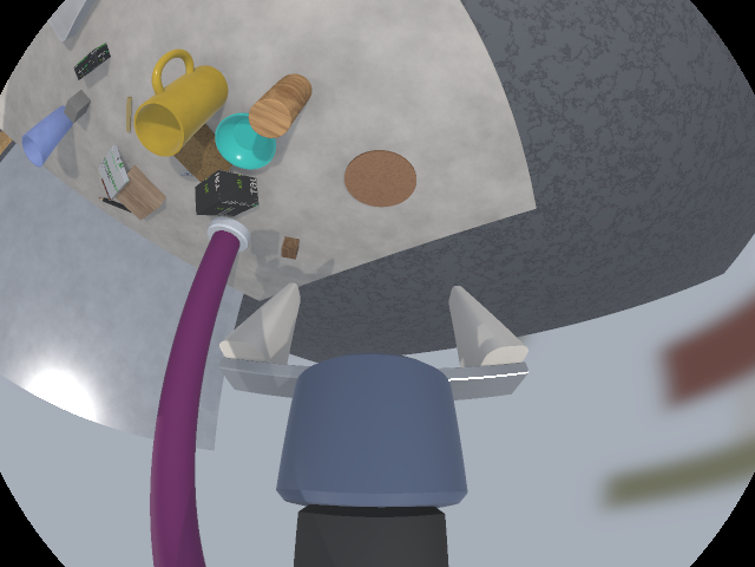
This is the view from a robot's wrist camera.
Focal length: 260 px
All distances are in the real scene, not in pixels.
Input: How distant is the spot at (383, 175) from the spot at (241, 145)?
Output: ~19.9 cm
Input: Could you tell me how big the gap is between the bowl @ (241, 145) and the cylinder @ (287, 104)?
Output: ~2.2 cm
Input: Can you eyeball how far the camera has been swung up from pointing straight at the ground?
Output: ~61 degrees
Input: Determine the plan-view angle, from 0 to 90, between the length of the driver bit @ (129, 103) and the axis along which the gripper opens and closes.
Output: ~53 degrees
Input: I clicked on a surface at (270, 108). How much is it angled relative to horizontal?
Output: ~0 degrees
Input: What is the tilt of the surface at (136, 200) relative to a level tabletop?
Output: ~0 degrees
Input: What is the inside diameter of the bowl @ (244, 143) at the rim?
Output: ~8.1 cm
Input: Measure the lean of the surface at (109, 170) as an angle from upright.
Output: ~66 degrees
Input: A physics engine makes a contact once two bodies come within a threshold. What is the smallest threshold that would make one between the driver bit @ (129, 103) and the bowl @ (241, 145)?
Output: ~16.6 cm
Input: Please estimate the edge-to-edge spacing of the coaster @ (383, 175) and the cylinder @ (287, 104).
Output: ~9.7 cm
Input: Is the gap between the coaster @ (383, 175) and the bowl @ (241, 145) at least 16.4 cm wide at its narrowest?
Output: nope
